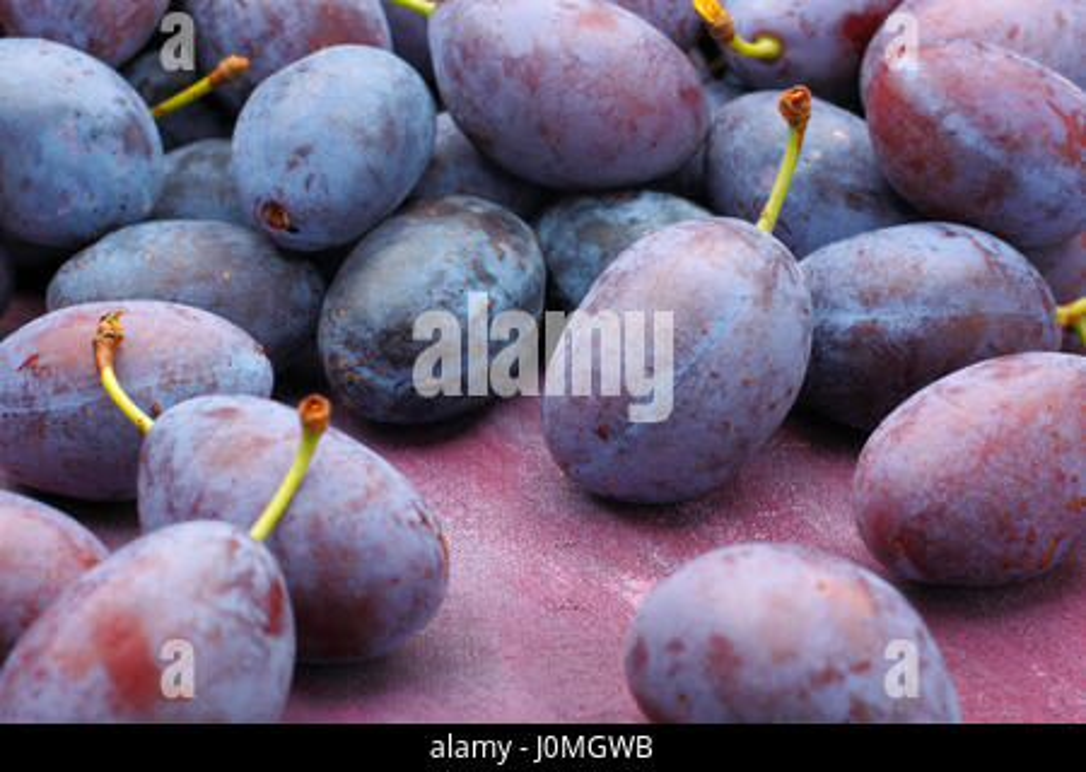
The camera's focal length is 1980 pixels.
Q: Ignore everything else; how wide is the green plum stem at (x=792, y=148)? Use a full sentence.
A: The green plum stem at (x=792, y=148) is roughly 0.2 cm across.
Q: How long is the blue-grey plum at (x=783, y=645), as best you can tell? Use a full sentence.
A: A ruler laid along the blue-grey plum at (x=783, y=645) would read about 4.0 cm.
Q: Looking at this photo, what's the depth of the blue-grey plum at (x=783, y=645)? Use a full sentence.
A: Looking through the camera, the blue-grey plum at (x=783, y=645) is about 24.7 cm away.
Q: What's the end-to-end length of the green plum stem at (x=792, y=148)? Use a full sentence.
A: The estimate for the length of the green plum stem at (x=792, y=148) is 2.4 cm.
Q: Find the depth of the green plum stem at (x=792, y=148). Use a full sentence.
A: The camera depth at the green plum stem at (x=792, y=148) is 32.7 cm.
